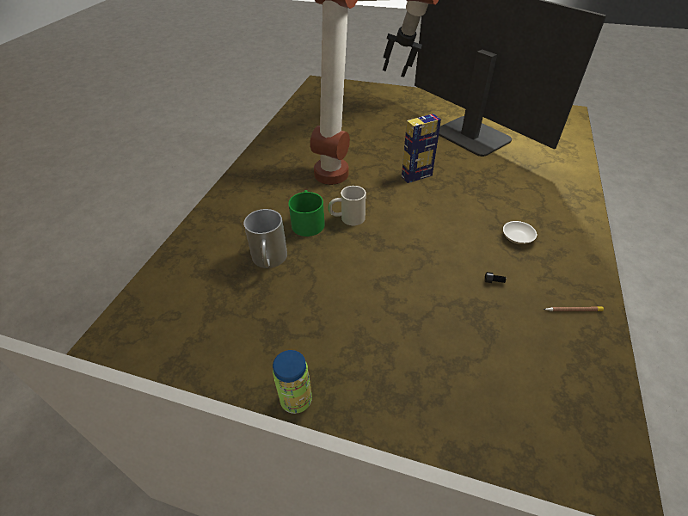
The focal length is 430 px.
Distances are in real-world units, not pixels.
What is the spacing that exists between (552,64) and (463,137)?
1.178 feet

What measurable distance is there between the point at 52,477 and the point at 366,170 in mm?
1408

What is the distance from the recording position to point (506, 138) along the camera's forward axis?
56.88 inches

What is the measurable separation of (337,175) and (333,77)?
27.3 cm

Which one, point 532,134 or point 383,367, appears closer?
point 383,367

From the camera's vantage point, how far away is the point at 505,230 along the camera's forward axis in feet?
3.666

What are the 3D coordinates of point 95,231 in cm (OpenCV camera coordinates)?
(-128.4, -13.6, 222.2)

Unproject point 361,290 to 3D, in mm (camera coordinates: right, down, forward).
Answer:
(41, 75, 999)

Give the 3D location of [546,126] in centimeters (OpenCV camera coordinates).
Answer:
(58.8, -38.1, 124.6)

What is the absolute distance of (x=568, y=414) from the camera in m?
0.784

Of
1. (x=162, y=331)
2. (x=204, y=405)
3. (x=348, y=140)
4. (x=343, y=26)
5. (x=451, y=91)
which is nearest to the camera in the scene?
(x=204, y=405)

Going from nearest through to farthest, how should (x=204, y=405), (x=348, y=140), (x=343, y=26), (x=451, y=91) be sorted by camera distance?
(x=204, y=405) → (x=343, y=26) → (x=348, y=140) → (x=451, y=91)

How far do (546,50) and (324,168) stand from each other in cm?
67.9

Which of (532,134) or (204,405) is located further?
(532,134)

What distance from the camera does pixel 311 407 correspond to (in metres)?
0.801

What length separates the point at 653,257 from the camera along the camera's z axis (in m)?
2.029

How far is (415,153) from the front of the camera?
1226 mm

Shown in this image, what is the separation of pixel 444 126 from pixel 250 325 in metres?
1.004

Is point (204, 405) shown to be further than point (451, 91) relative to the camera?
No

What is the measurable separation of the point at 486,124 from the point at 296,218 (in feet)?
2.811

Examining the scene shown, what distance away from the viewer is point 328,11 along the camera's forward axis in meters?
1.021

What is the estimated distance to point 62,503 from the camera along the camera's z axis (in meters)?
1.327

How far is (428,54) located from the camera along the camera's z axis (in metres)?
1.461
